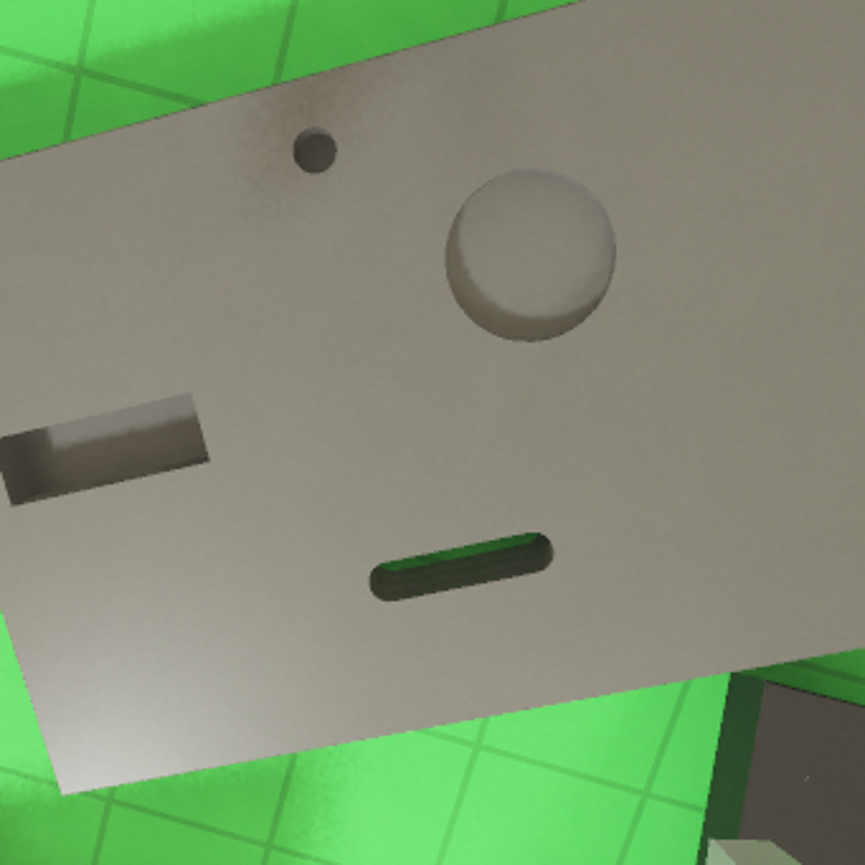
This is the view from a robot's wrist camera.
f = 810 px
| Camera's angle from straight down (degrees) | 9 deg |
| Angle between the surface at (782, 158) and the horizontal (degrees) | 0 deg |
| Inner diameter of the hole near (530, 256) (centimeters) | 3 centimeters |
